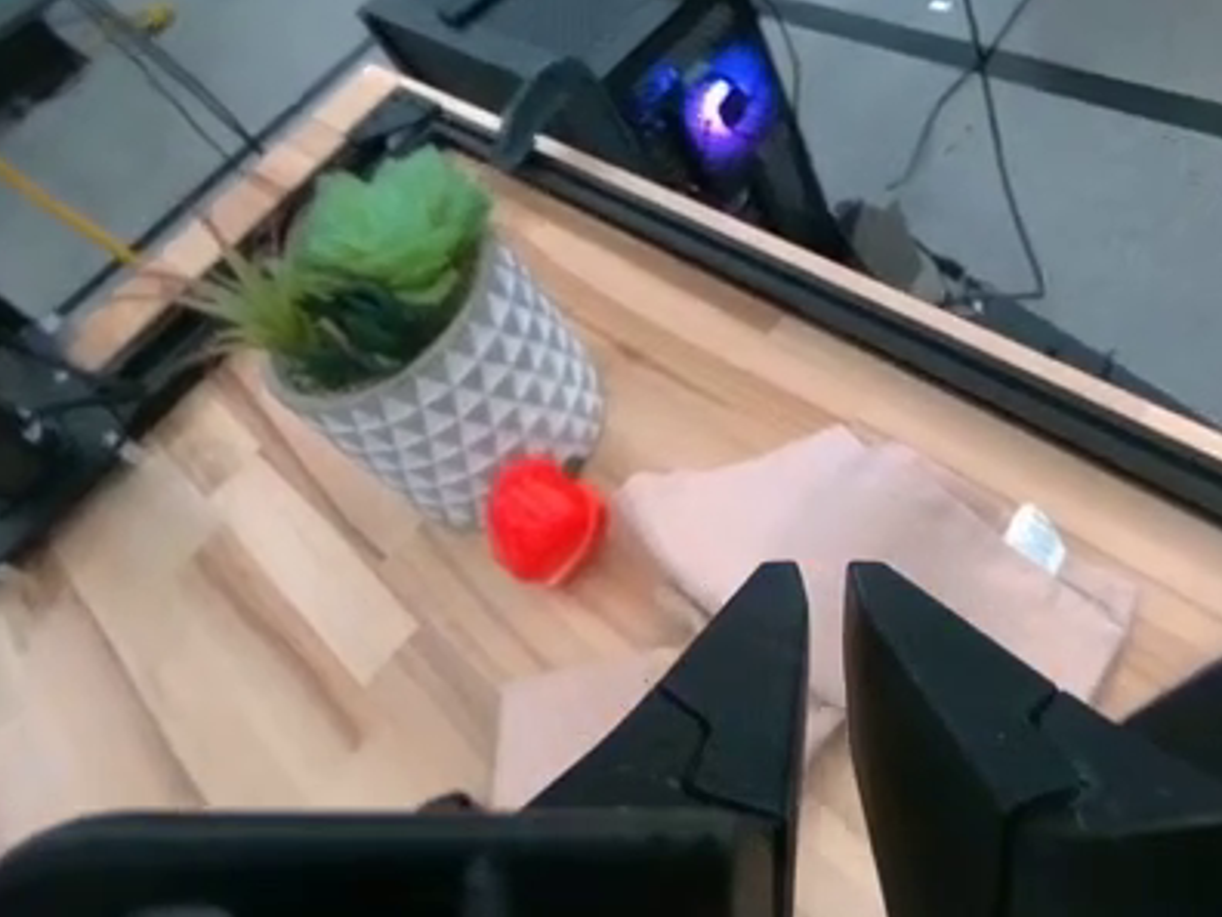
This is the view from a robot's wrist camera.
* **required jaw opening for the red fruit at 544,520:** 0.064 metres
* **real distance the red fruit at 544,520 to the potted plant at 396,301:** 0.121 metres
